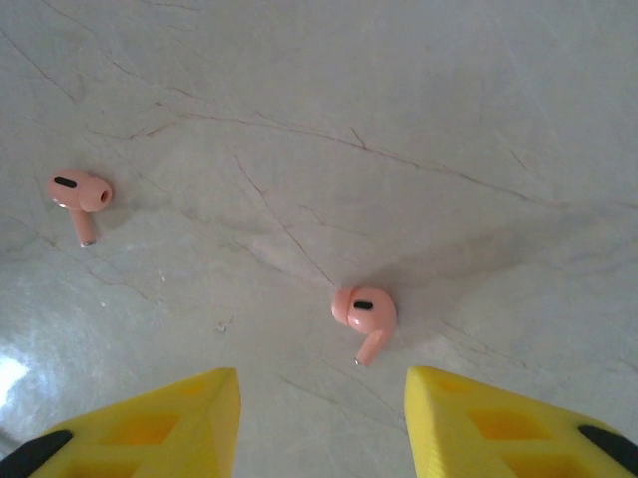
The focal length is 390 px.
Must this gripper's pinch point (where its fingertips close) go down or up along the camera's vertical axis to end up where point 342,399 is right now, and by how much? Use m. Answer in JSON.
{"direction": "down", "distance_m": 0.029}

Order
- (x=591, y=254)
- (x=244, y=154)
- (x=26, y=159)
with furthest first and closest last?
(x=26, y=159) → (x=244, y=154) → (x=591, y=254)

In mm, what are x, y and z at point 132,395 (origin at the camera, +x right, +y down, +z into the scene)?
(-91, 77, 193)

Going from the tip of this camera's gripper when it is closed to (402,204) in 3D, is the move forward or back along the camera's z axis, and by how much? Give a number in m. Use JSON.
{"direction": "forward", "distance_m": 0.033}

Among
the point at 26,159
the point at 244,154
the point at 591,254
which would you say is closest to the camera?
the point at 591,254

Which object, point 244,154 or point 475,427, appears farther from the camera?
point 244,154

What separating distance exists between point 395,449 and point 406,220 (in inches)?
3.74

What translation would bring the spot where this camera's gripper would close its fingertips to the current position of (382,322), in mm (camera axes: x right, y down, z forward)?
(22, -7, 42)

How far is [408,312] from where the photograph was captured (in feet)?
0.447

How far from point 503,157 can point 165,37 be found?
0.116 meters

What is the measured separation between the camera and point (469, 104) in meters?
0.111

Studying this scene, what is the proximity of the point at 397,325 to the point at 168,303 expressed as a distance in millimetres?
96

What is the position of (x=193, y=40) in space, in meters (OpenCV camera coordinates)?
(-0.040, -0.066, 0.129)

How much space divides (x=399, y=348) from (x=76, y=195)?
0.440 feet

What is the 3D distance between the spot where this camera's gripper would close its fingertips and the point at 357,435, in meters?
0.082

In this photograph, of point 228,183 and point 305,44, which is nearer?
point 305,44

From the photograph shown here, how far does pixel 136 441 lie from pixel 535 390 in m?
0.124

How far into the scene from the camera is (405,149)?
12.0 cm

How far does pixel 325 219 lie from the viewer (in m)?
0.135

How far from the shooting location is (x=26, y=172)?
168 mm

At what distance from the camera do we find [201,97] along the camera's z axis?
0.134 m

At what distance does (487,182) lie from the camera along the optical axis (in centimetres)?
11.6

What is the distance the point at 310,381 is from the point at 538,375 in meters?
0.082

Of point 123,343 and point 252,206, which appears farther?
point 123,343

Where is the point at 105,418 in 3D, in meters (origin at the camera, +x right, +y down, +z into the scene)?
(-0.036, 0.031, 0.068)

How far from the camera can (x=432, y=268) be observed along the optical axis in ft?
0.423

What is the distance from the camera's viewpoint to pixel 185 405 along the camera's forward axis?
7.2 cm
